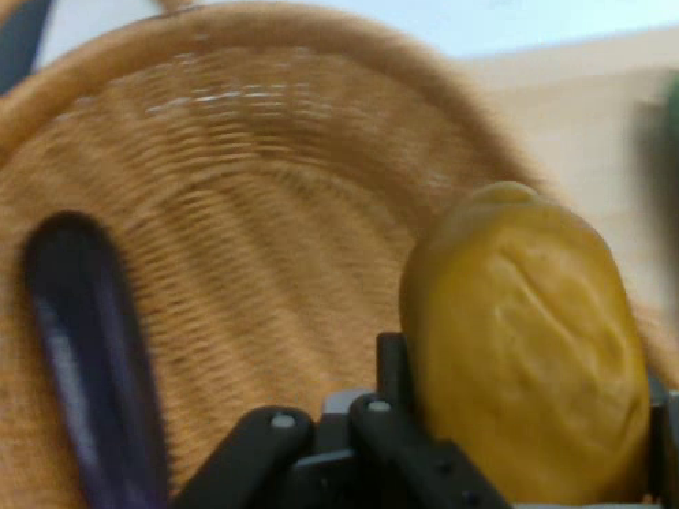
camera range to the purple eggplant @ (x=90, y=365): 337 mm
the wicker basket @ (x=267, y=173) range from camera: 391 mm
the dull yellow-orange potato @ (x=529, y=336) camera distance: 140 mm
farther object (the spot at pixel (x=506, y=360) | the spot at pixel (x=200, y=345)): the spot at pixel (x=200, y=345)
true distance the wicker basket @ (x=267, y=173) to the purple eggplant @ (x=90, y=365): 118 mm
